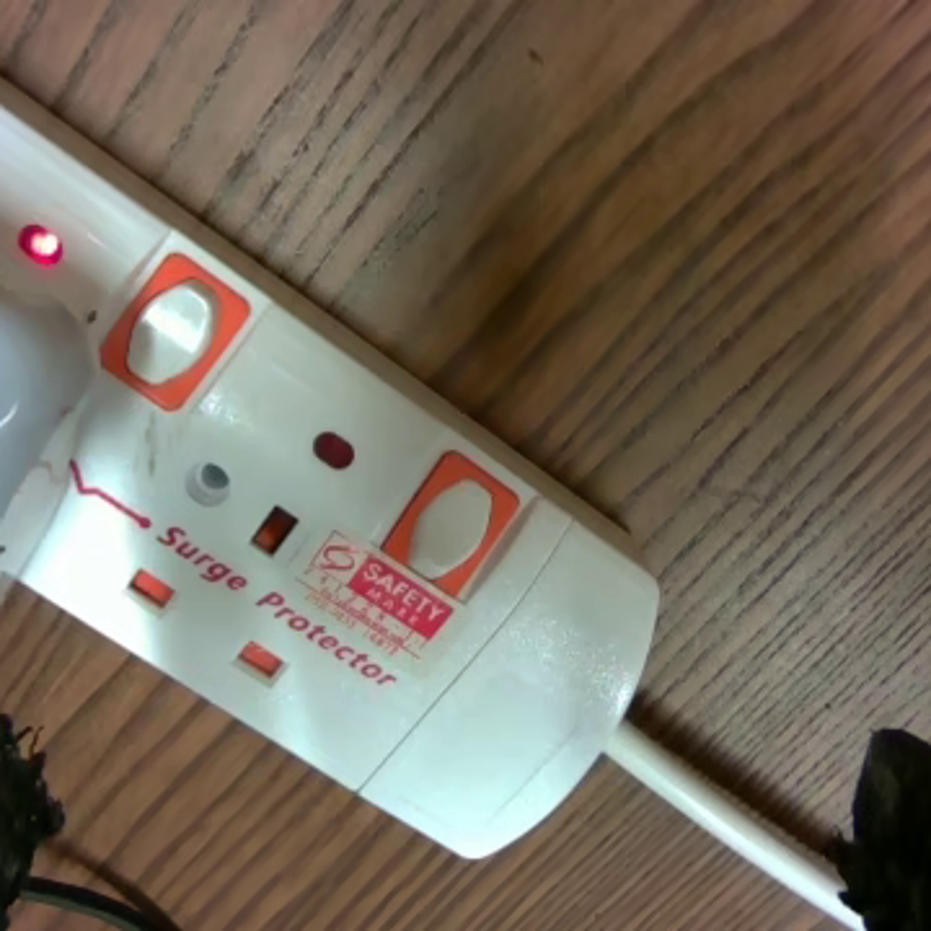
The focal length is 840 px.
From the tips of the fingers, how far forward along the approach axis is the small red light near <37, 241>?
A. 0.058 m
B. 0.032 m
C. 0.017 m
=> A
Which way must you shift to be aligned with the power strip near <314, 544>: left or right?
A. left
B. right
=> A
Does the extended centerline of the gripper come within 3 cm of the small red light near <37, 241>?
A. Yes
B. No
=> B
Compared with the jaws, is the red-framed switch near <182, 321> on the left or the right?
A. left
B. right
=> A
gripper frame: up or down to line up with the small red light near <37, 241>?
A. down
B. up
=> B
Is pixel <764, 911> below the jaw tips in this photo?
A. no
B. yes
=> B
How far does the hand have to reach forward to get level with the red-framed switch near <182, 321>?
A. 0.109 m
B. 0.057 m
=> B
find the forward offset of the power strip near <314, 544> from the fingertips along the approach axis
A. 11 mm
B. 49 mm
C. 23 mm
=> B
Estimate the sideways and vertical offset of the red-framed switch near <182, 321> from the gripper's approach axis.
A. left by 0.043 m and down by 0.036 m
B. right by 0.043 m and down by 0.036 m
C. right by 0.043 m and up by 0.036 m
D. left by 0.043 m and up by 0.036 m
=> D
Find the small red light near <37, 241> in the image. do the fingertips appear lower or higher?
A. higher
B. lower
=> B
